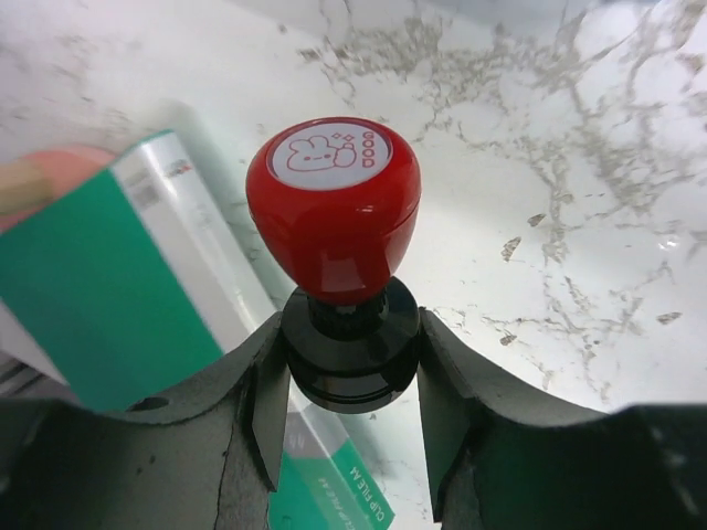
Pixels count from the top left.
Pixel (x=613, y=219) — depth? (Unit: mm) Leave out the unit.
220
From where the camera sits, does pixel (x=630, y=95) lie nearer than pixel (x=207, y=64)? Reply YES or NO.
YES
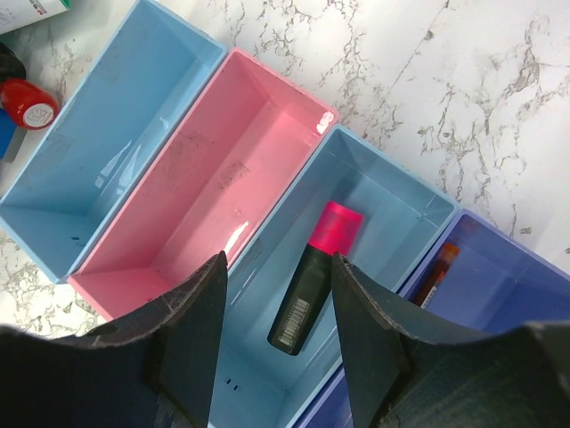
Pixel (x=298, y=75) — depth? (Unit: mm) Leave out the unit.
261
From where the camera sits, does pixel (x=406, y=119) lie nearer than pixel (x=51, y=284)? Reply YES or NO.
YES
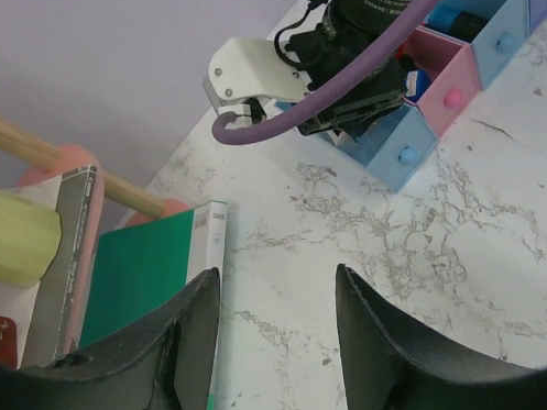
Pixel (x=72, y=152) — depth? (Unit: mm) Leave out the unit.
485
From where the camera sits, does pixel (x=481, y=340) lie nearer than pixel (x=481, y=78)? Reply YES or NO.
YES
